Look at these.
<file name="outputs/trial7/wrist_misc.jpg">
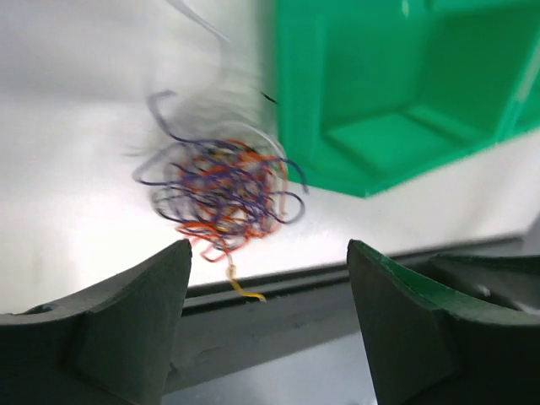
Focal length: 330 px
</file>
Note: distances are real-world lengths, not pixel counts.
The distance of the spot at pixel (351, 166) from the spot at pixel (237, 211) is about 92 mm.
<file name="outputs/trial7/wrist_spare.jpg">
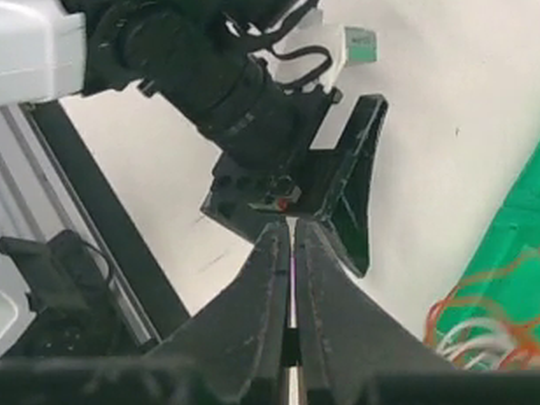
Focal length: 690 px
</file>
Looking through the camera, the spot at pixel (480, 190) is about 545 mm away.
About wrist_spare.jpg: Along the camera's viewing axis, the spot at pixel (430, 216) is 552 mm out.
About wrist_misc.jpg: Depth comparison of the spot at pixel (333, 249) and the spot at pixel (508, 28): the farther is the spot at pixel (333, 249).
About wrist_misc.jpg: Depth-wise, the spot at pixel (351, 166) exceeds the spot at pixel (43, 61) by 75 mm.
